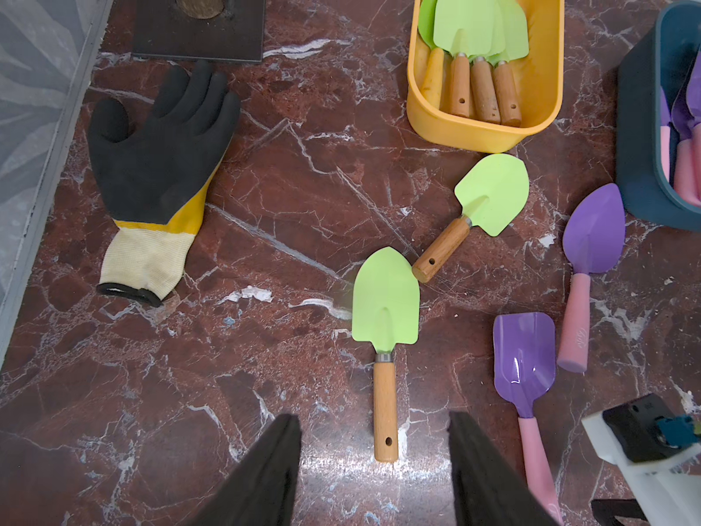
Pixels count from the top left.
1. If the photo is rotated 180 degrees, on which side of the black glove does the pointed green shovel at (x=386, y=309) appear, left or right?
left
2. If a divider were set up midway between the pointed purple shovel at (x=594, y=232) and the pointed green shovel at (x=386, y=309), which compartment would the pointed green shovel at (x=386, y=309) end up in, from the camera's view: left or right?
left
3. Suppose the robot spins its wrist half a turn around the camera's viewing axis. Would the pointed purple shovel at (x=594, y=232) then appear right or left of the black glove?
left
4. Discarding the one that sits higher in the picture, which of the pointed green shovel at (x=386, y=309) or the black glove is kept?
the pointed green shovel
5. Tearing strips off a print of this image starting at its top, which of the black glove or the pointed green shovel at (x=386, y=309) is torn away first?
the black glove
